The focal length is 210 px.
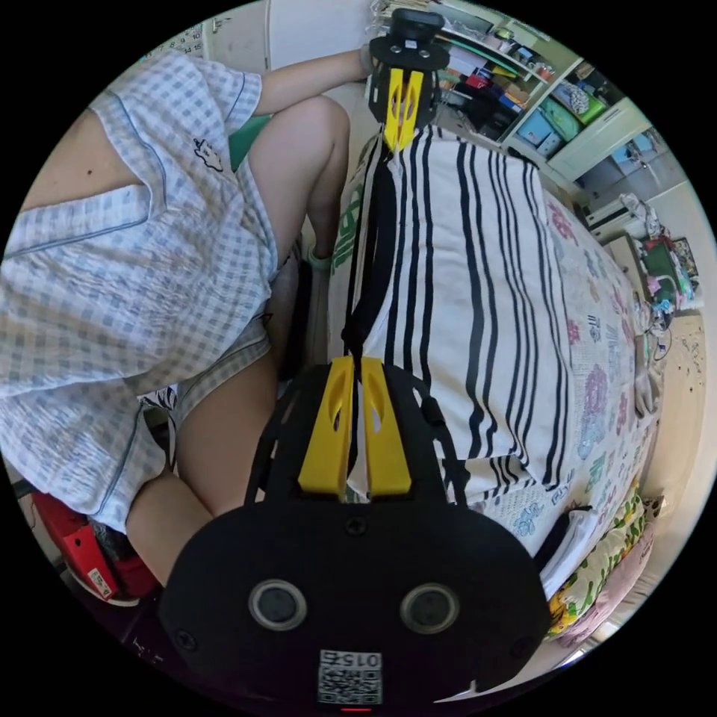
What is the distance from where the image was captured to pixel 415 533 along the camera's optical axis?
4.2 centimetres

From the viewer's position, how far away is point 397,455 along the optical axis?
0.221 feet

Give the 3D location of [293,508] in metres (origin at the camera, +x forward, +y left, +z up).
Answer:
(0.047, 0.018, -0.039)

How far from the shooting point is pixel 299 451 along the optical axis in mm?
68

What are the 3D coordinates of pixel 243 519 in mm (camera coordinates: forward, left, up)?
(43, 31, -43)

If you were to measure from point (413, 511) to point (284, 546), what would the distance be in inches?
1.37

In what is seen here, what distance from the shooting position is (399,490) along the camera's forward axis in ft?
0.190

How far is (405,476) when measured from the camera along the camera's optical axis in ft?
0.200

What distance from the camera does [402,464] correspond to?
6.5 cm

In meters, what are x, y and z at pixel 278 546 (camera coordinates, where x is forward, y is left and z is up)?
(0.038, 0.020, -0.046)

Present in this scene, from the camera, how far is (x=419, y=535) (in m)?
0.042

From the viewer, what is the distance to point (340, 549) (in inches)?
1.54

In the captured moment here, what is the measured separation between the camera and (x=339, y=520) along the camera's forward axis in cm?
4.6
